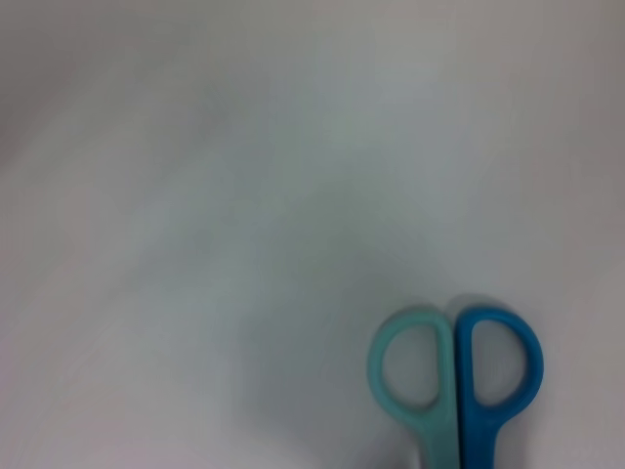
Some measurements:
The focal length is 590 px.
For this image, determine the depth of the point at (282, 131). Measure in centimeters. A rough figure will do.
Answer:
~19 cm
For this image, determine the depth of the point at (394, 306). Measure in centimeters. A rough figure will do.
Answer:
~18 cm
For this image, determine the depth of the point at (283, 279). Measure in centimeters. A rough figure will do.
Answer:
~19 cm
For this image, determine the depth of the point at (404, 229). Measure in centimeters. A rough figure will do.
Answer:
~18 cm
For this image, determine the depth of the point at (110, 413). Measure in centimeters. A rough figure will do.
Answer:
~19 cm
